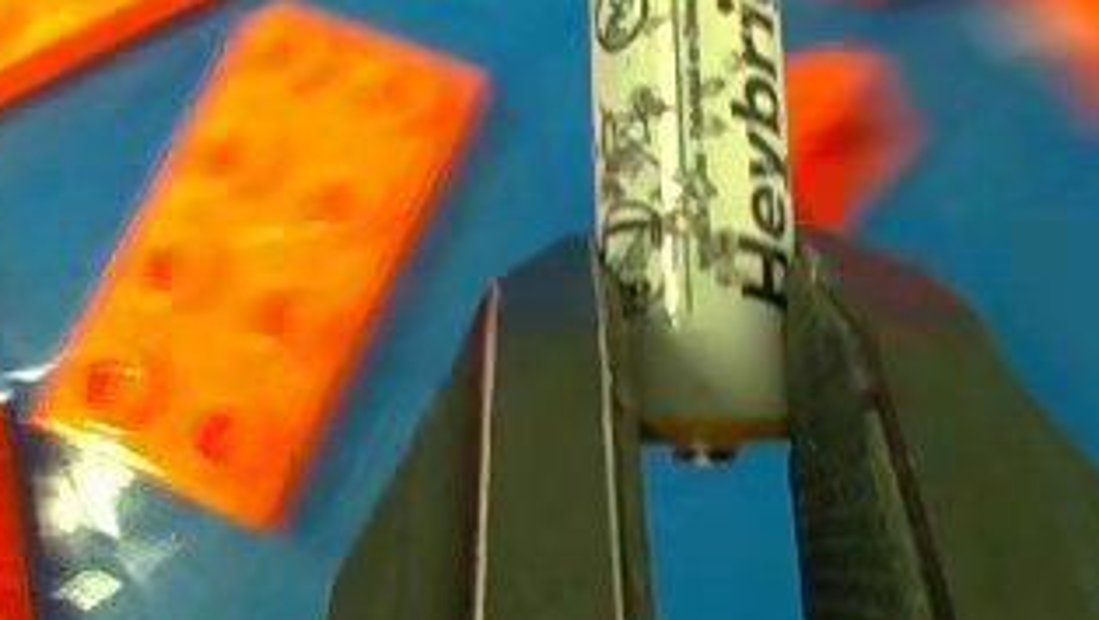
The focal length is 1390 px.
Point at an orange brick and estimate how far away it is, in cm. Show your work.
Location: (246, 285)
Edge pixels: (152, 476), (373, 34)
Size in the image = sqrt((373 - 152)**2 + (476 - 34)**2) = 494 px
Actual size ~ 6.0 cm
Depth = focal length * actual size / size in the image = 1390 * 6.0 / 494 = 16.9 cm
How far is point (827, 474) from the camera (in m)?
0.080
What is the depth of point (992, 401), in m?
0.073
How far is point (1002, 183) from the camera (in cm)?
16.4
